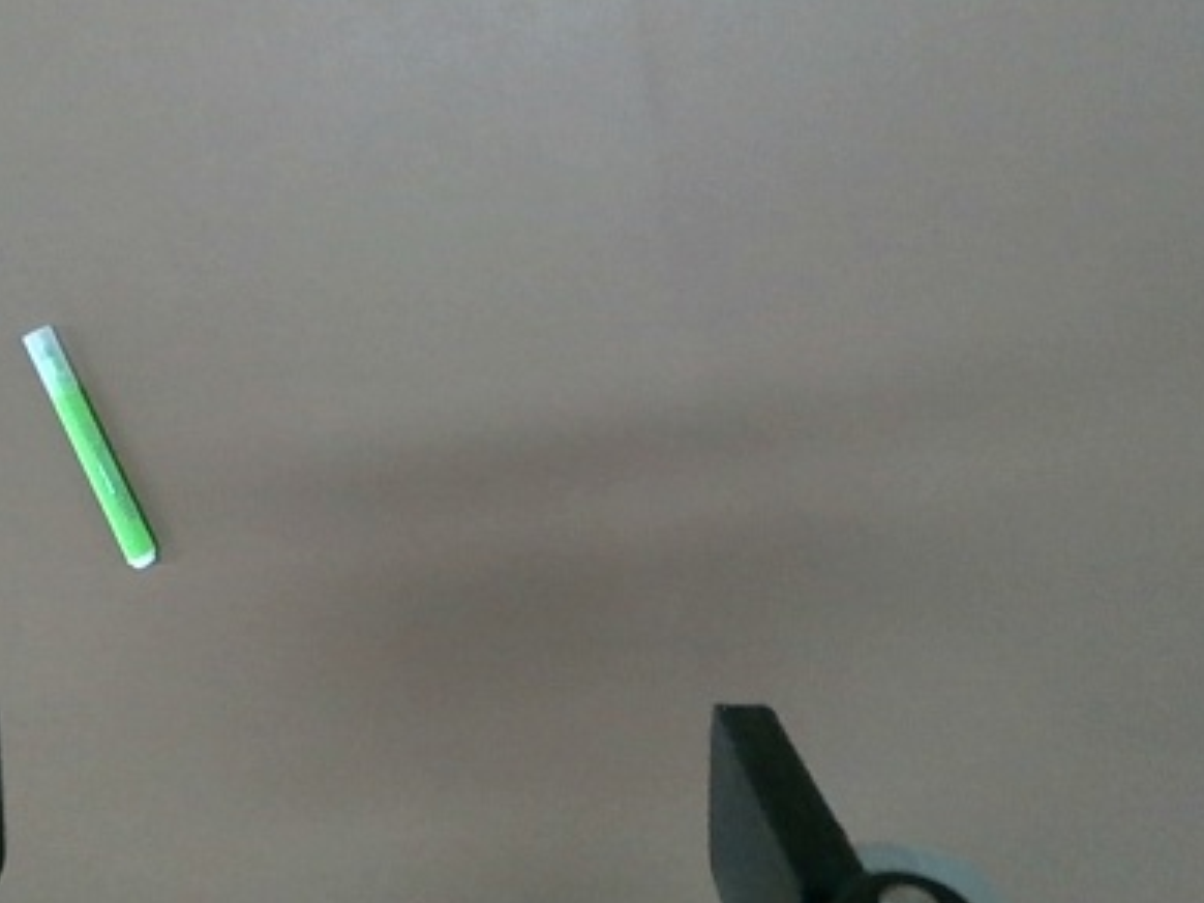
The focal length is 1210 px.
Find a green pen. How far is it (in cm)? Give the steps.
Location: (41, 342)
Edges: (37, 329), (147, 565)
Span in the image = √((147 − 37)² + (565 − 329)²) = 260 px
Physical span ≈ 13.3 cm
Depth = focal length × physical span ÷ span in the image = 1210 × 13.3 ÷ 260 = 61.9 cm
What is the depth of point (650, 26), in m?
0.561
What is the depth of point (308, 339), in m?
0.597
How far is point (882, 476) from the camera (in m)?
0.572
